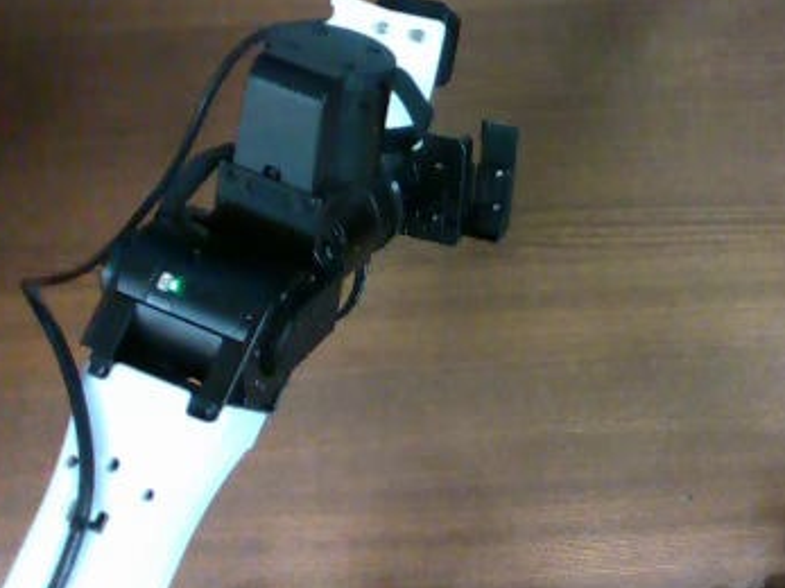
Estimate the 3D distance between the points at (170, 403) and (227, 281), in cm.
5.2
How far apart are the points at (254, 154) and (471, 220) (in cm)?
17.3
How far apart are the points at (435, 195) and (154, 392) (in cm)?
20.5
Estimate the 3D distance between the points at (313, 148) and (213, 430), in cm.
12.0
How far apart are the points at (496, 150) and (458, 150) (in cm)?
3.0
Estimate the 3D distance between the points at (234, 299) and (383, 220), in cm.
12.3
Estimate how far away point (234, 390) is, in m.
0.401
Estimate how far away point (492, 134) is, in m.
0.571
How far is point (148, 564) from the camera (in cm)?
40.1
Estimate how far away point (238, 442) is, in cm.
42.2
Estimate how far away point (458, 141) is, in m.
0.548
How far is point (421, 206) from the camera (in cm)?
57.1
